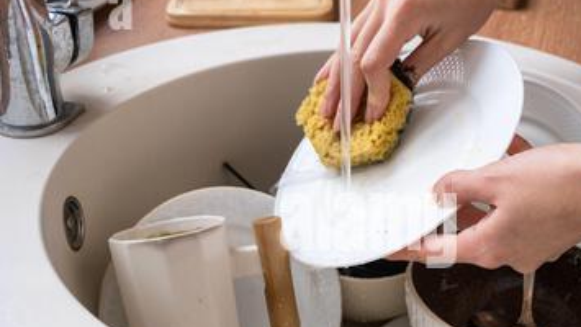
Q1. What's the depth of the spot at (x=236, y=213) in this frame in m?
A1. 1.177 m

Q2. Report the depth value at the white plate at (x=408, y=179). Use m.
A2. 1.110 m

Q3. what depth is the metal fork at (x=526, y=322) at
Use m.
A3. 1.119 m

